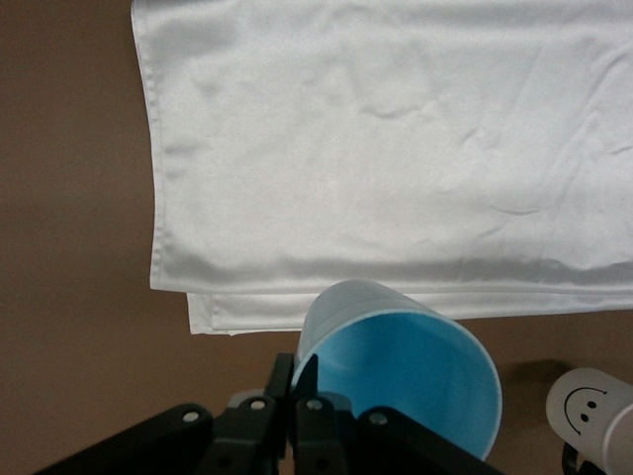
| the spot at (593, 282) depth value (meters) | 0.43 |
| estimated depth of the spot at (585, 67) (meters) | 0.41 |
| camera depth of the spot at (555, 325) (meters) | 0.45 |
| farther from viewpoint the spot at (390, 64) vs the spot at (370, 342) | spot at (390, 64) |
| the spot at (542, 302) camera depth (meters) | 0.44 |
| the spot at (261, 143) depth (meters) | 0.41 |
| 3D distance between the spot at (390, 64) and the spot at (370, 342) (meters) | 0.31 |
